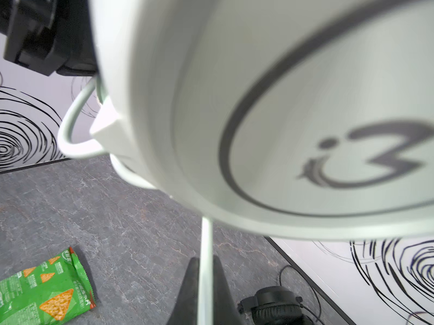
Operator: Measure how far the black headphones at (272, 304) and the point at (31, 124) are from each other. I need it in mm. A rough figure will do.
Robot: 738 mm
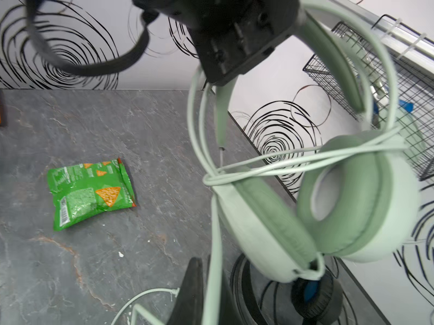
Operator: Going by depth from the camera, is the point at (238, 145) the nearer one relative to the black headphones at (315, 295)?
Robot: No
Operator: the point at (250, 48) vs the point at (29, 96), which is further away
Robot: The point at (29, 96)
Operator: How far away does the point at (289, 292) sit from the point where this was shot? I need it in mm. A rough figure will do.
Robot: 429 mm
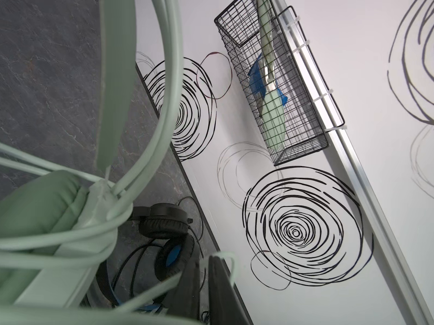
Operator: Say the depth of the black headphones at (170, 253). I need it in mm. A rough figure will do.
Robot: 390 mm
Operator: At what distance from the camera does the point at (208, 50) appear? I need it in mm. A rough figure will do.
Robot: 530 mm
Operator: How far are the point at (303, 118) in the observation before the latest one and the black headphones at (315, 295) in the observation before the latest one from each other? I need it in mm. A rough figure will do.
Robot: 453 mm
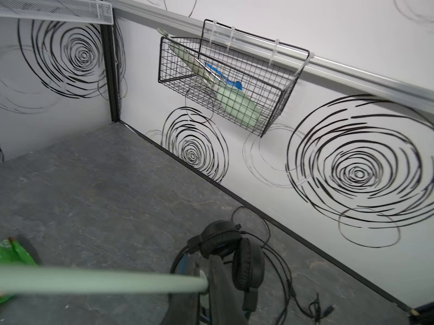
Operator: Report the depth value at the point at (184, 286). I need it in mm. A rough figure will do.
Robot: 70 mm
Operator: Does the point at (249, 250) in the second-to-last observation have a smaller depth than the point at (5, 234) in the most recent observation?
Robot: No
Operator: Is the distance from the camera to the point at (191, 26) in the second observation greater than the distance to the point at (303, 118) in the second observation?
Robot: No
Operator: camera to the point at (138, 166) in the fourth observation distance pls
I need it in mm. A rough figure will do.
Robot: 622 mm
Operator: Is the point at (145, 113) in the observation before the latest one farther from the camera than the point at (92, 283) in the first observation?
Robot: Yes
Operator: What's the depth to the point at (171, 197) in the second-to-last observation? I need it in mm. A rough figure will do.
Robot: 505 mm
